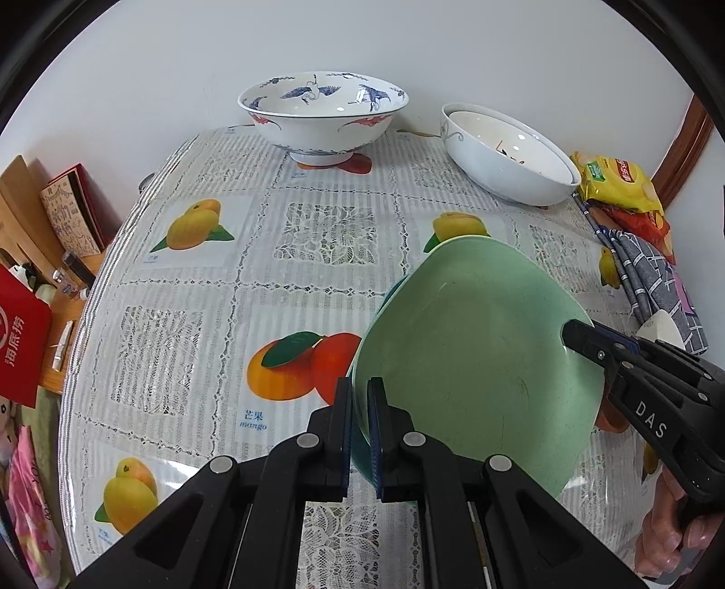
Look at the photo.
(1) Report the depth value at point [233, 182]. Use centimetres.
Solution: 24.8 cm from the camera.
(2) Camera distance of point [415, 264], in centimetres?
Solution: It's 21.0 cm away.
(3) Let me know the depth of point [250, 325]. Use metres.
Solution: About 0.178 m from the camera.
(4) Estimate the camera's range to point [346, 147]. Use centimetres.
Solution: Its depth is about 23.0 cm.
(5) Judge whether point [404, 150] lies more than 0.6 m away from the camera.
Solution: no
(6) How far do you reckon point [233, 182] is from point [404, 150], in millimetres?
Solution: 211 mm
